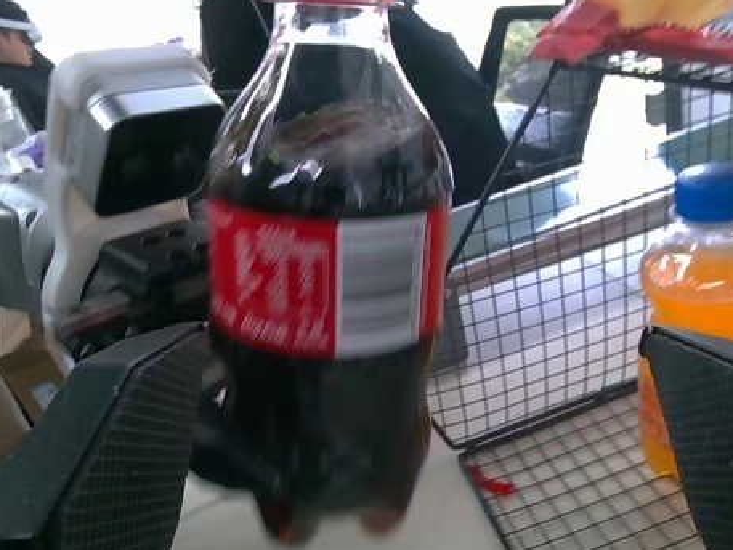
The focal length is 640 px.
checking depth order, the spot at pixel (589, 448) or the spot at pixel (666, 342) nearer the camera? the spot at pixel (666, 342)
checking depth order, the spot at pixel (175, 191) or the spot at pixel (29, 202) nearer the camera? the spot at pixel (175, 191)
checking depth order, the spot at pixel (687, 18) or the spot at pixel (284, 175) nearer the camera? the spot at pixel (284, 175)
Estimate depth: the spot at pixel (268, 236). Report lengths in millimetres. No need to be exact. 138 mm
What is the true 3D distance from the spot at pixel (175, 191) to the spot at pixel (29, 202)? Report lengths in millimetres. No need to be exact. 112 mm
